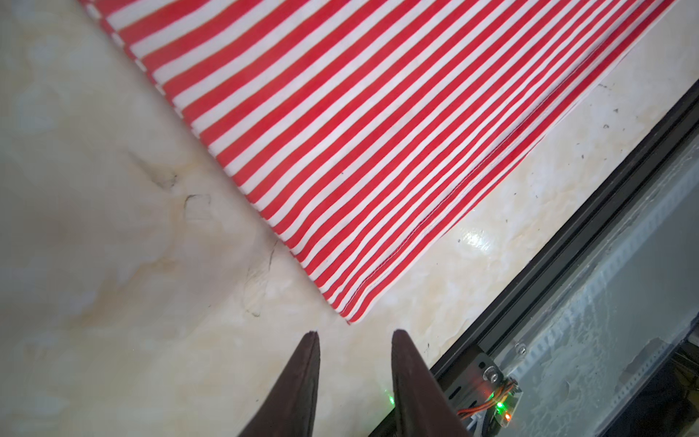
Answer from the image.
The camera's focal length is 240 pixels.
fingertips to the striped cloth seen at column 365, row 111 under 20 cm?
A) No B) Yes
B
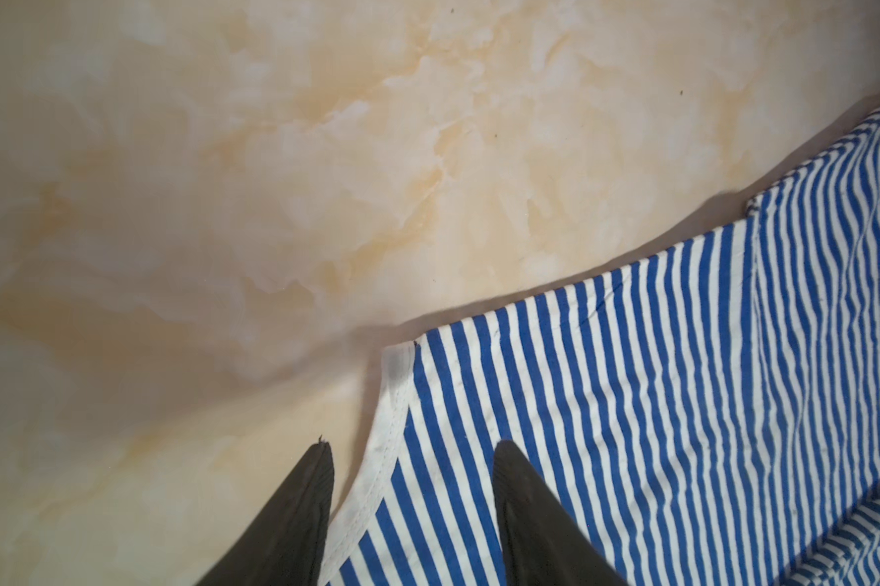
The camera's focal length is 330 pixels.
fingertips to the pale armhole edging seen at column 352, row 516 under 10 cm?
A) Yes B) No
A
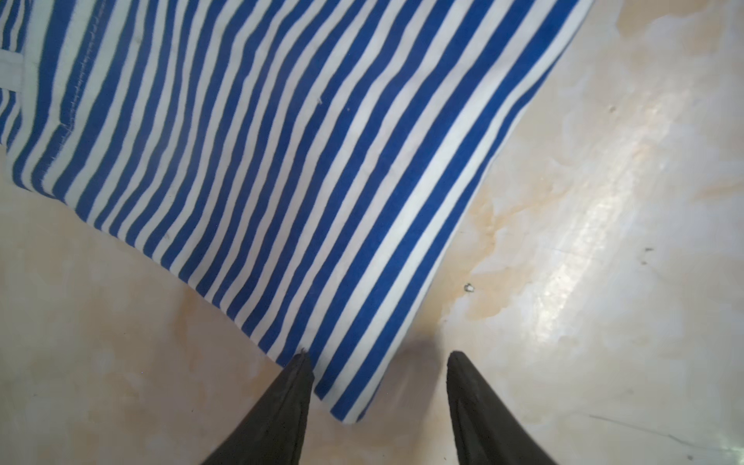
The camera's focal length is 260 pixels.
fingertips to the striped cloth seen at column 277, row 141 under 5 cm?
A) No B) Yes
A
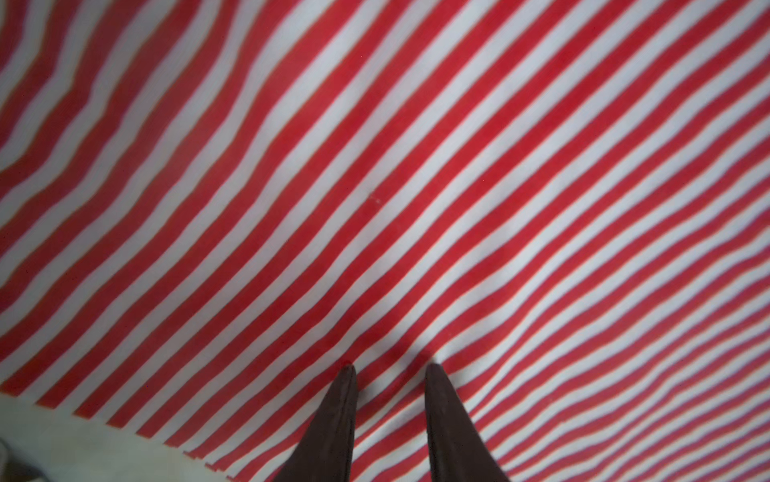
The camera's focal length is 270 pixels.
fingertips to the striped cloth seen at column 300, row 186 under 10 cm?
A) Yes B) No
A
